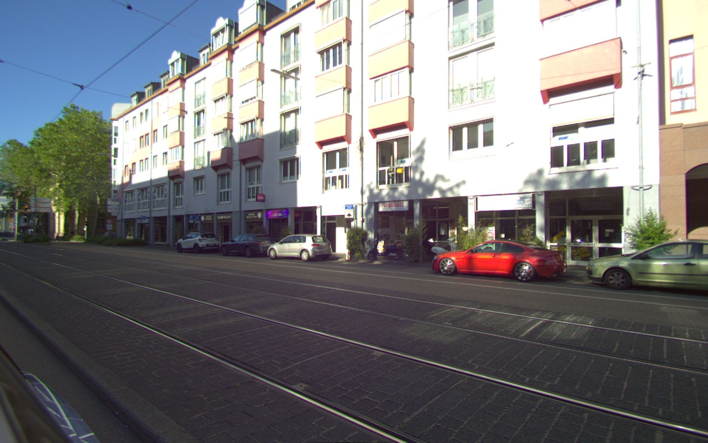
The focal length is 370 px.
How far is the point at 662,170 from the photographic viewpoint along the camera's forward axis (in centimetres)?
1206

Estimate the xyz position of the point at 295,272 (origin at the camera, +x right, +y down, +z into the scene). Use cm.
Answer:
(-288, 274, 1993)

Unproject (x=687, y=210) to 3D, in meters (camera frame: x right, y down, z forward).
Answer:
(10.69, -0.29, 11.59)

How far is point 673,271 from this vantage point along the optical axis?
9.92 meters

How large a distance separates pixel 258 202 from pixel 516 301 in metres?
20.8

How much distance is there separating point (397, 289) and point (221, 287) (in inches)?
229

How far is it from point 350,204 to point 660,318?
48.9 ft

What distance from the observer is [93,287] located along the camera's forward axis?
12.0 m

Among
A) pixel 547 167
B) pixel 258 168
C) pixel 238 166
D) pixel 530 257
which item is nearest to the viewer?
pixel 530 257

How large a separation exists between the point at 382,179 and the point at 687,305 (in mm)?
13024

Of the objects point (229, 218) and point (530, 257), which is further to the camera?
point (229, 218)

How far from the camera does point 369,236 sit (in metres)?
20.0

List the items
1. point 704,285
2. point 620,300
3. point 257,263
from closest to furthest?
point 704,285, point 620,300, point 257,263

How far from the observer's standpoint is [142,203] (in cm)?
4225

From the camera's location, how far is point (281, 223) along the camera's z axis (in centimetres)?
2519

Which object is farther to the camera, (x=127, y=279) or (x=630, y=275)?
(x=127, y=279)

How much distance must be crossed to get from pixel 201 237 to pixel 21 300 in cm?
2373

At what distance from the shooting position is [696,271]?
9.65 meters

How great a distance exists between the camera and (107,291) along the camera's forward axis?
37.1 feet

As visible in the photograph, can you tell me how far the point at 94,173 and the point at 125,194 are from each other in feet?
22.8

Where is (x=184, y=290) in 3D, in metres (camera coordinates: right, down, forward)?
(-5.06, 2.10, 11.37)

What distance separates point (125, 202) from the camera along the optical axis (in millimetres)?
45259

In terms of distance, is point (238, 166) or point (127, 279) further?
point (238, 166)
